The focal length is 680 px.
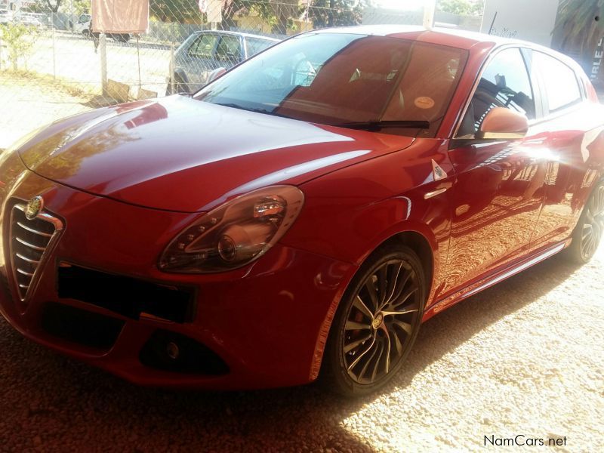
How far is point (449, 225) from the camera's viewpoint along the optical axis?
3.03 metres

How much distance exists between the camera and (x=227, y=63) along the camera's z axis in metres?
10.9

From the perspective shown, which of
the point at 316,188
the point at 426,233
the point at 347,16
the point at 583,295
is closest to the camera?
the point at 316,188

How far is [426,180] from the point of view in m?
2.85

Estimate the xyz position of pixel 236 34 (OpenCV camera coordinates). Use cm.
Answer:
(-104, -306, 1088)

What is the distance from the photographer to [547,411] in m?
3.00

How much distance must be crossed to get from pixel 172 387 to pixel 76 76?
11.8 m

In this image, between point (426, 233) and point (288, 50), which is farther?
point (288, 50)

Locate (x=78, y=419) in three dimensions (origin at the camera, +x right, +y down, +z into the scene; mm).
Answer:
(-812, 702, 2490)

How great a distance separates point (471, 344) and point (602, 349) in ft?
2.52

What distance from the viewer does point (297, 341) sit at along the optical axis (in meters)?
2.38

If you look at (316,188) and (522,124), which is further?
(522,124)

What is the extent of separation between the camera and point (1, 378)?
270cm

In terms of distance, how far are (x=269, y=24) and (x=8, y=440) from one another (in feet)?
49.5

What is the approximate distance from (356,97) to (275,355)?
58.9 inches

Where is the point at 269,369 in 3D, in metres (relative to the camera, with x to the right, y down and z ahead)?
(-0.11, 0.50, 2.38)

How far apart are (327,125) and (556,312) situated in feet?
6.75

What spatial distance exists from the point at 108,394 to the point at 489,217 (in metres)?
1.93

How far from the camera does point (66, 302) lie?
2.31 meters

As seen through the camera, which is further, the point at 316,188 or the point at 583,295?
the point at 583,295

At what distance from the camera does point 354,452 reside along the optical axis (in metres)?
2.52

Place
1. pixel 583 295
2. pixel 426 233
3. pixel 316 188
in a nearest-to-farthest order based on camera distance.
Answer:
pixel 316 188 < pixel 426 233 < pixel 583 295

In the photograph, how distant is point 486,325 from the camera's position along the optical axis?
12.7ft
